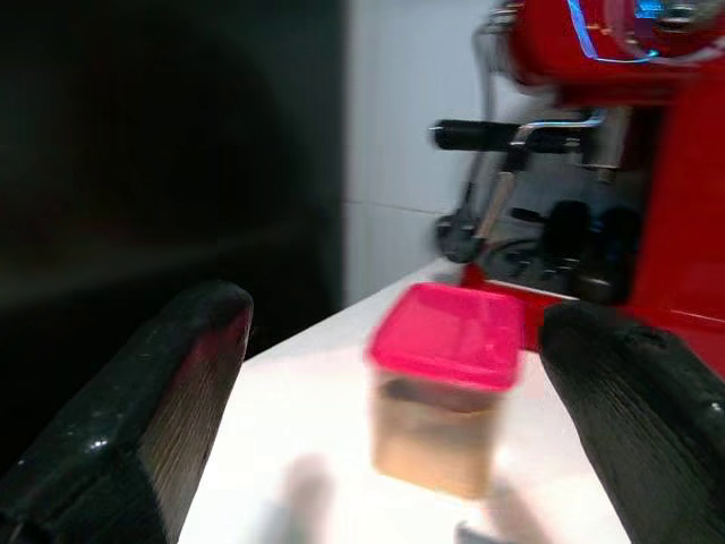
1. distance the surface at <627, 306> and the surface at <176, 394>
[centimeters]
about 31.1 centimeters
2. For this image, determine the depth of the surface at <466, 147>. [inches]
about 16.5 inches
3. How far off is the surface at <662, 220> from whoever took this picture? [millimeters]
about 277 millimeters
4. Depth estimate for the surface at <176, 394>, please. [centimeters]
about 6.5 centimeters
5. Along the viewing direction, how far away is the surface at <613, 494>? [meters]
about 0.078 meters
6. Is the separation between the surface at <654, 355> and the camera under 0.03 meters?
no
